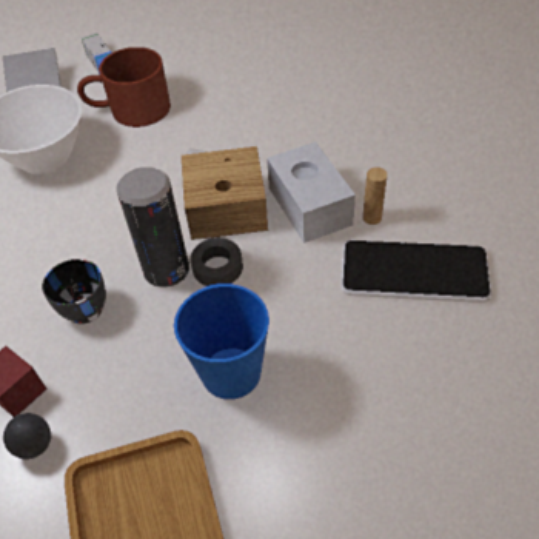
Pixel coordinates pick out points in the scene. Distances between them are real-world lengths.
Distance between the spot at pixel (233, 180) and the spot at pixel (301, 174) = 81 millimetres
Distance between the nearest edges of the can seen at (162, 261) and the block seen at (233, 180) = 26 millimetres
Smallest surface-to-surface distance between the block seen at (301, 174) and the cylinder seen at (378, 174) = 14 millimetres
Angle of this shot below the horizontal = 50 deg
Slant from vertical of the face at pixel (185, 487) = 90 deg
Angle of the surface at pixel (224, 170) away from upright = 89 deg
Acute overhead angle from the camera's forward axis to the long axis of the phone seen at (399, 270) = 80 deg
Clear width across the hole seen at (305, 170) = 32 millimetres
